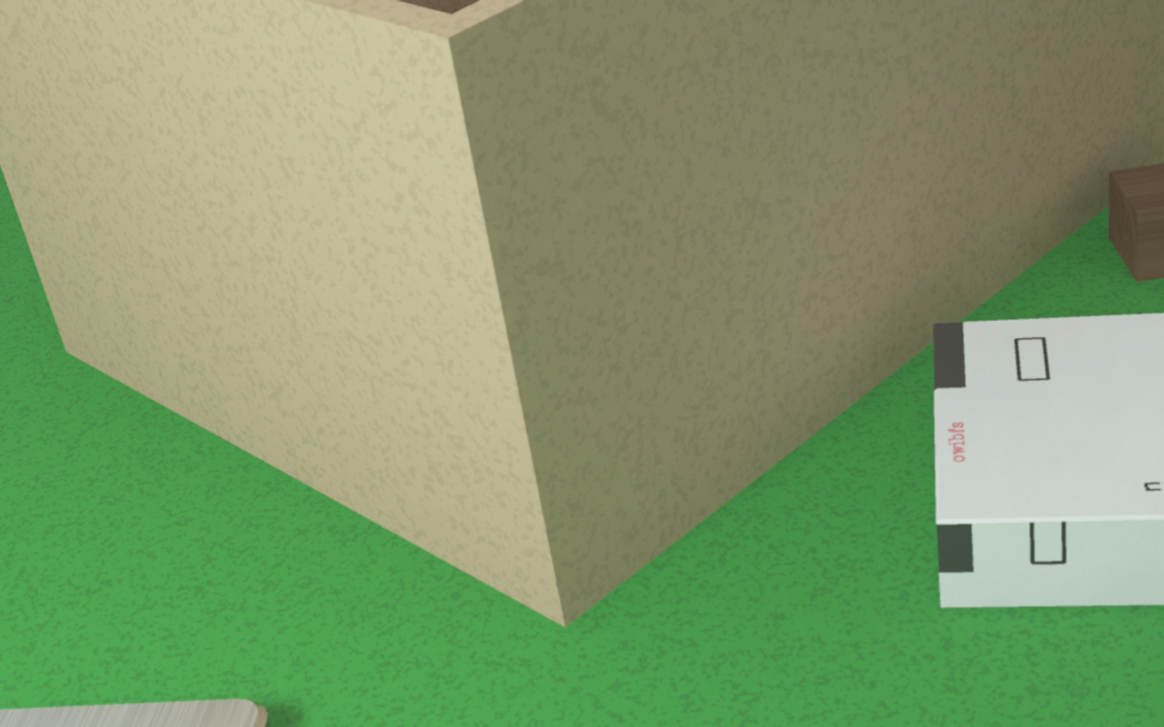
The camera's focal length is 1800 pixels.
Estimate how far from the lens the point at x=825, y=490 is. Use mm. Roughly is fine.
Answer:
519 millimeters.
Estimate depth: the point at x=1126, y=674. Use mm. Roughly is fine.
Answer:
Approximately 439 millimeters.
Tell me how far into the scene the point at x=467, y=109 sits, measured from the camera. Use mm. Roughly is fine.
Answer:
It's 405 millimeters away.
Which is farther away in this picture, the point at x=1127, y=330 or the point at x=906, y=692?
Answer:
The point at x=1127, y=330 is the more distant one.
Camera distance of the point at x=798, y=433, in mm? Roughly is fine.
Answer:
537 millimeters from the camera.
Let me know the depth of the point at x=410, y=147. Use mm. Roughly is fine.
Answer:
Somewhere near 427 millimeters.
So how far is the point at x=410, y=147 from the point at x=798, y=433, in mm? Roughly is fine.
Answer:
Roughly 168 millimeters in a straight line.
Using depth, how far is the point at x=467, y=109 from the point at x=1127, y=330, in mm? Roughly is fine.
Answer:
~216 millimeters
